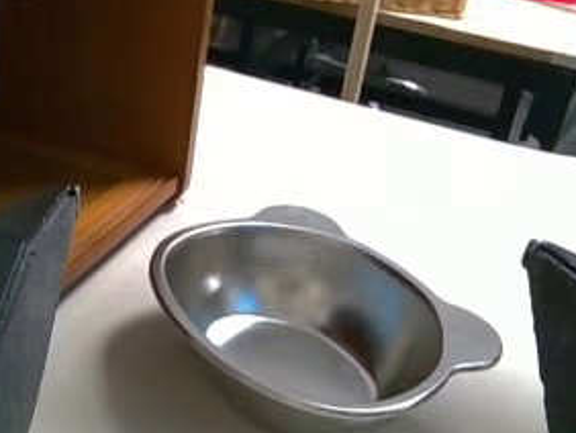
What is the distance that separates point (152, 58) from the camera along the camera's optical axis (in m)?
0.45

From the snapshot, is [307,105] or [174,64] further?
[307,105]

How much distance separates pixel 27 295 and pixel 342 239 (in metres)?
0.32

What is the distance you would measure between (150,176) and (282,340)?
0.14m

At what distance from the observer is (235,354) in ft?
1.23

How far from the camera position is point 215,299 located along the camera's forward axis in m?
0.39

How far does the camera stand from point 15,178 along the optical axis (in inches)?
17.68

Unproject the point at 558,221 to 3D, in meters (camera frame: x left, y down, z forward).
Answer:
(-0.194, 0.003, 0.587)

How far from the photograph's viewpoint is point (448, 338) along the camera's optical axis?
34.4cm

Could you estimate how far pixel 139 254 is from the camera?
1.448 ft

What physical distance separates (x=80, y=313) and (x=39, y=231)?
31.2 cm

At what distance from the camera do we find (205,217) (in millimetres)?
488

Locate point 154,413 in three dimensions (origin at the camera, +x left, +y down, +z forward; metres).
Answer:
(0.056, 0.082, 0.336)

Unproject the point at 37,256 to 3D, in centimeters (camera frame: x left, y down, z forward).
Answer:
(2.7, 0.4, 8.7)

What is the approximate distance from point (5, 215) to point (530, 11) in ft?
3.92

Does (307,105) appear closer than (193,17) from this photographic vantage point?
No

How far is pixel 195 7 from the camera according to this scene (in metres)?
0.42

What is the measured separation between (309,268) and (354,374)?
0.183ft

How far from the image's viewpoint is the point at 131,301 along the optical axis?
0.40 metres

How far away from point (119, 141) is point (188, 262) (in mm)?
138
